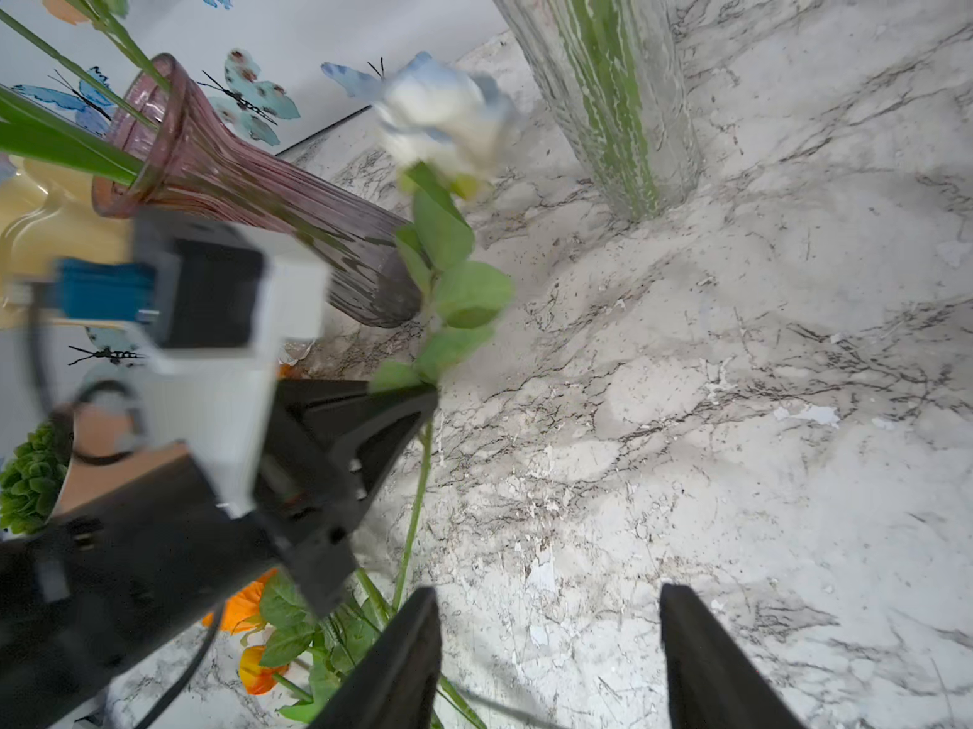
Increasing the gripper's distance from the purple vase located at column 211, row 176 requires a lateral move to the right.
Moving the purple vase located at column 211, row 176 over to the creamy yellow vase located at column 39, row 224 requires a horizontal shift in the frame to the left.
